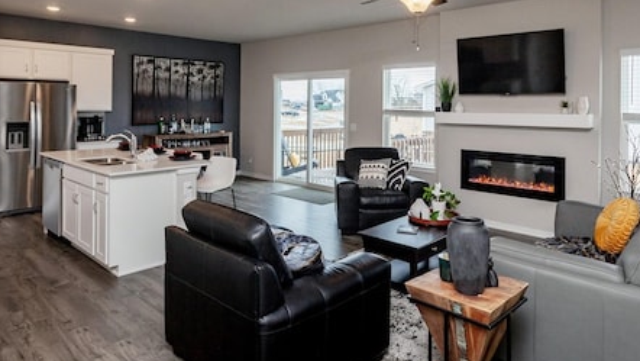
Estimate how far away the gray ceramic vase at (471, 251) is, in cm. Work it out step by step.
Endpoints: (467, 217), (467, 295)
Real size ≈ 34.5 cm
Size in pixels = 295 − 217 = 78 px
Focal length ≈ 470 px
Distance from the camera = focal length × real size / size in pixels = 470 × 34.5 / 78 = 207.9 cm
